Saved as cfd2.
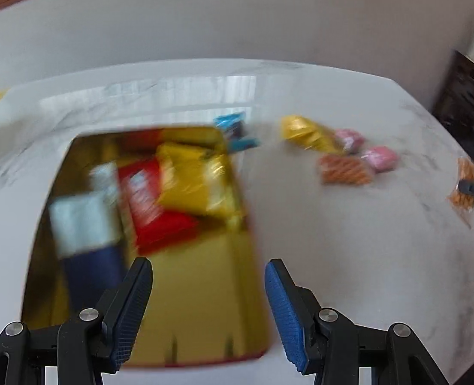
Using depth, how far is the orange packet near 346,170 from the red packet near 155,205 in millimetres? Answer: approx 233 mm
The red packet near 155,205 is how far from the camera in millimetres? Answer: I'd estimate 246 mm.
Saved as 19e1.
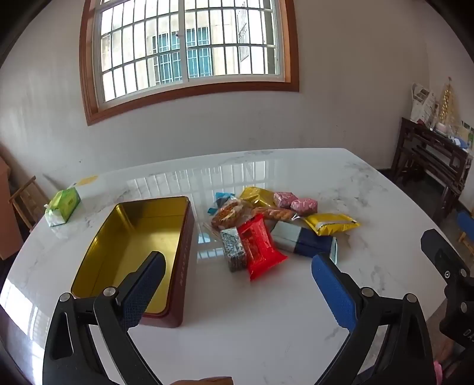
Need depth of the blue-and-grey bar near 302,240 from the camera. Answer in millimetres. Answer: Maybe 278 mm.
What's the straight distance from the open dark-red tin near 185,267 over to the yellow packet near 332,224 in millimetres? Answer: It's about 249 mm.
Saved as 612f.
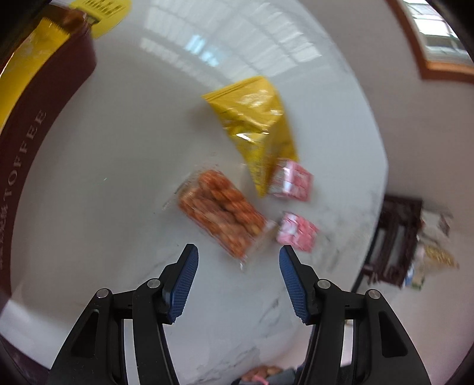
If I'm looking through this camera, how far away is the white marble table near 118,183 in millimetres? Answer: 118 mm from the camera.
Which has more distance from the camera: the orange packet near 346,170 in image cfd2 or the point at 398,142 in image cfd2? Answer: The point at 398,142 in image cfd2 is deeper.
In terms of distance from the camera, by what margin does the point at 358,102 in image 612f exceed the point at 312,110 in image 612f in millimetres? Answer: About 92 mm further away.
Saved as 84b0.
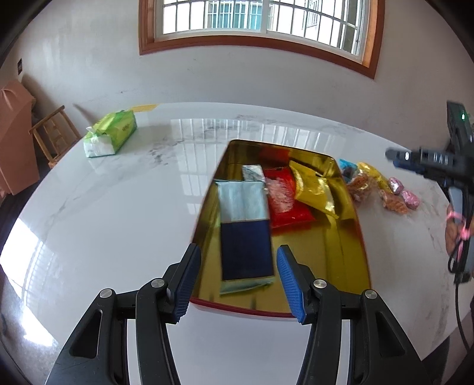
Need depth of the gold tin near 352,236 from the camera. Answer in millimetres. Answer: The depth is 183 mm.
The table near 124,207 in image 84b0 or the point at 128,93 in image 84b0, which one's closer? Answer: The table near 124,207 in image 84b0 is nearer the lens.
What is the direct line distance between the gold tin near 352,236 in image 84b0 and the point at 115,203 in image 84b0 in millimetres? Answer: About 337 mm, straight-line.
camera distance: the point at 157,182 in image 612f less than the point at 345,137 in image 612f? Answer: yes
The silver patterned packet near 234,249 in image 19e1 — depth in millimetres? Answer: It's roughly 252 mm from the lens.
